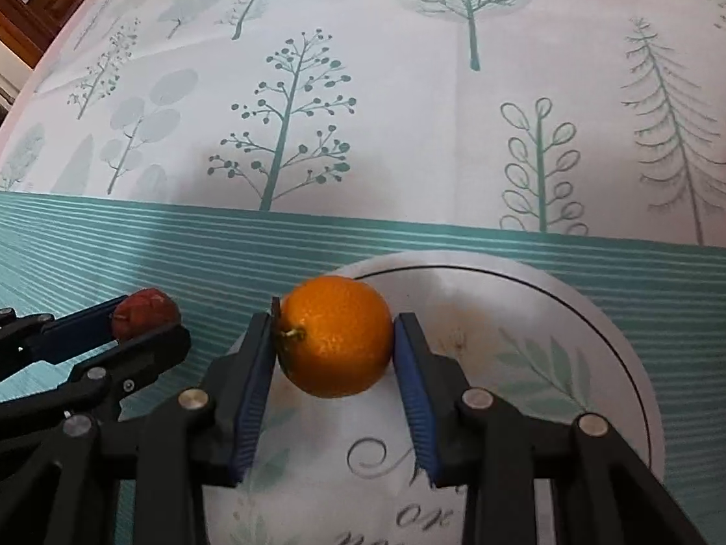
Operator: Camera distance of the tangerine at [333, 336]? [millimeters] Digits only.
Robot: 105
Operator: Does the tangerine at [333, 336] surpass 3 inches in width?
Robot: nope
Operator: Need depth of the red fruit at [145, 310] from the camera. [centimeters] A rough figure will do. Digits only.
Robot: 15
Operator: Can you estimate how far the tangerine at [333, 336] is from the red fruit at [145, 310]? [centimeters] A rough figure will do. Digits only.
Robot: 9
